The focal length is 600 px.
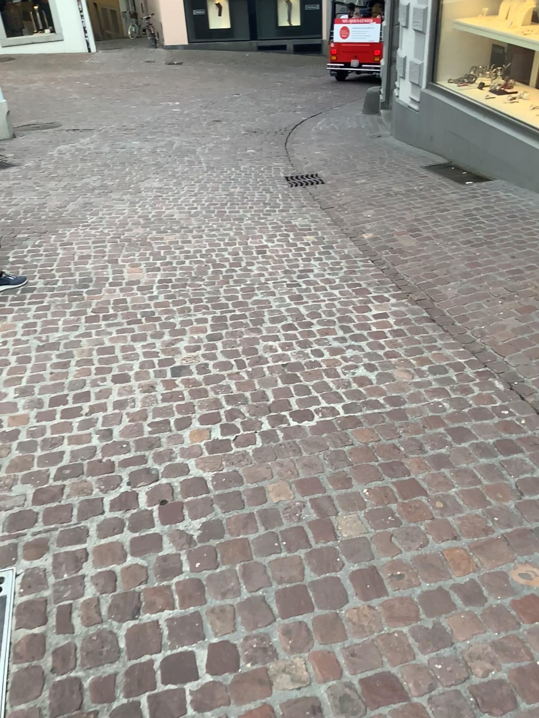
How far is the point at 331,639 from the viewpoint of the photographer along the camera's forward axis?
1616mm

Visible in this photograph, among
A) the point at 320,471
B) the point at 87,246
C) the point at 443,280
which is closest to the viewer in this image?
the point at 320,471

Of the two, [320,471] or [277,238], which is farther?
[277,238]

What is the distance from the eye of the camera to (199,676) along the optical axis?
153cm

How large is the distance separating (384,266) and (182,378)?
1840 millimetres

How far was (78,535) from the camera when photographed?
6.45ft

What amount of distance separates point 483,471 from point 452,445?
0.57ft

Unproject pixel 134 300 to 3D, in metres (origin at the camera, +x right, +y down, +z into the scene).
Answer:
(-0.82, -0.31, 3.67)

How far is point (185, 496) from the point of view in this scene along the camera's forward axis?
2131 millimetres

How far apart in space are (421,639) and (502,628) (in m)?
0.23

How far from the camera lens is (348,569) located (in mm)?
1824

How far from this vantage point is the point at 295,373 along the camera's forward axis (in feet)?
9.37

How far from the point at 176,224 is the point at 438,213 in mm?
2157

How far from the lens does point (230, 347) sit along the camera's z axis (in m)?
3.10

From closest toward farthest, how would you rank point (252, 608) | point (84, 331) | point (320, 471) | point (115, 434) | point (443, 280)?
point (252, 608), point (320, 471), point (115, 434), point (84, 331), point (443, 280)

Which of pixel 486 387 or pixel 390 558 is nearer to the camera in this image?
pixel 390 558

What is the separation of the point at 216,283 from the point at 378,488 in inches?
82.8

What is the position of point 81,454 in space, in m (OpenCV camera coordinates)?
(-0.73, 0.41, 2.35)

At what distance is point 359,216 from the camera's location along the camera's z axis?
500cm

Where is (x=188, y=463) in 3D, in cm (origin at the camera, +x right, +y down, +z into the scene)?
(-31, 43, 230)

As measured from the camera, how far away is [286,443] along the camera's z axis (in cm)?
239

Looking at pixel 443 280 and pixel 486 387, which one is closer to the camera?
pixel 486 387

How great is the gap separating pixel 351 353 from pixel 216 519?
128 centimetres
